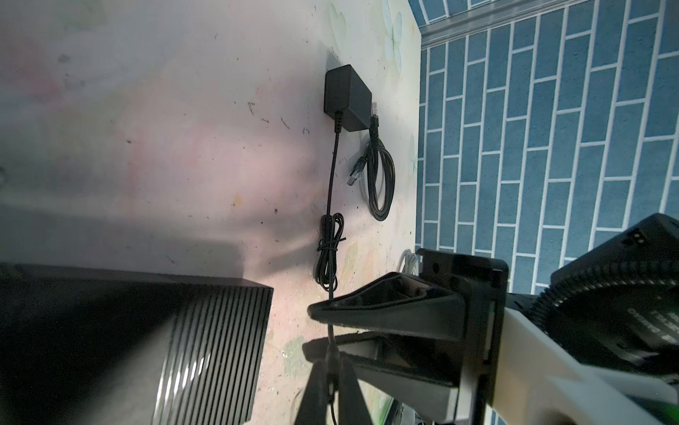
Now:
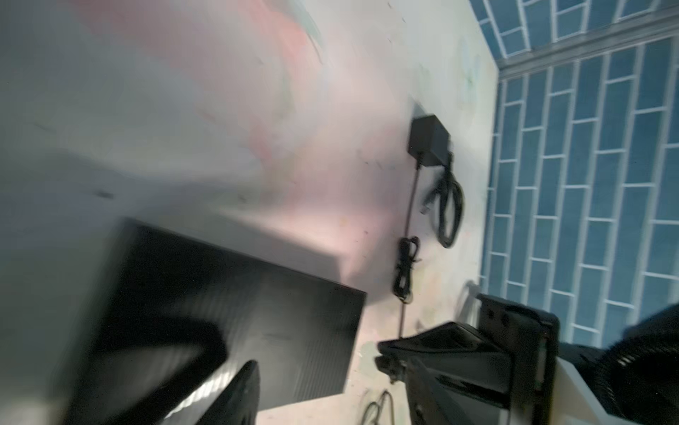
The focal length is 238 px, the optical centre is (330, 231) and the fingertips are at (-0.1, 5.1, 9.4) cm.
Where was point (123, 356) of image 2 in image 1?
out of view
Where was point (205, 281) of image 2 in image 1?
out of view
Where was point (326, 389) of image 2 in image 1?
[225, 420]
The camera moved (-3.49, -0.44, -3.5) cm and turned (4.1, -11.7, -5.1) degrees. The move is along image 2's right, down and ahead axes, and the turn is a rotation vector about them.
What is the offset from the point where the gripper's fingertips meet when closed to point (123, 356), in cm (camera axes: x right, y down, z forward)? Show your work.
Match in image 1: out of view, so can't triangulate
Depth by eye ~ 7.9 cm
Right of the camera ~ -6.9 cm
Down from the camera ~ 3.8 cm
Offset = (right, down, depth) - fingertips = (-6.9, 3.8, 7.9) - (-0.1, 5.1, 9.4) = (-6.8, -1.3, -1.5) cm
Between the fingers? no
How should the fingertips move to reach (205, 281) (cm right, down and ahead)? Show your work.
Match in image 1: out of view, so can't triangulate
Depth by eye ~ 9.6 cm
Right of the camera ~ -5.0 cm
Down from the camera ~ 1.8 cm
Offset = (right, down, depth) - fingertips = (-5.0, 1.8, 9.6) - (-0.1, 5.1, 9.4) = (-4.9, -3.3, 0.2) cm
Between the fingers? no
